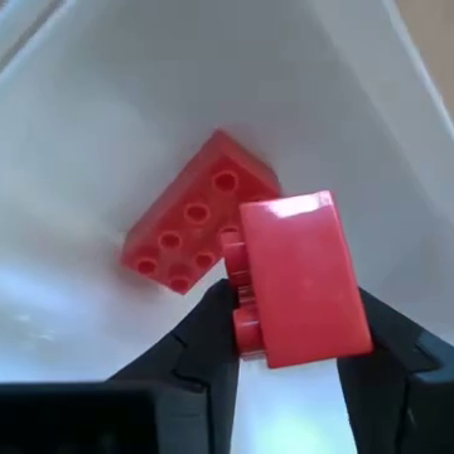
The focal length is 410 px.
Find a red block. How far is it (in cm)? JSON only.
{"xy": [298, 315], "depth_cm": 7.4}
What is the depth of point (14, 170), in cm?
15.8
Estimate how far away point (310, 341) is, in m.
0.073
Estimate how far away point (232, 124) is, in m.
0.159
